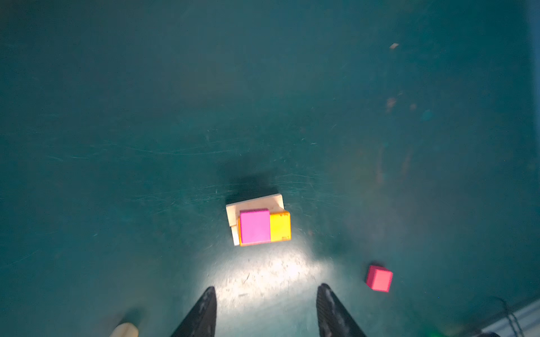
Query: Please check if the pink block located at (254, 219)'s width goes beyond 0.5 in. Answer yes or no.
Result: yes
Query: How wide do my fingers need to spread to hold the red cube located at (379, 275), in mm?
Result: Something like 39 mm.
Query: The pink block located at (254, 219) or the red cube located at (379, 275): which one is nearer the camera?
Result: The pink block is closer to the camera.
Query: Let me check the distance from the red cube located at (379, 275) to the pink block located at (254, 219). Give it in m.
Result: It's about 0.242 m.
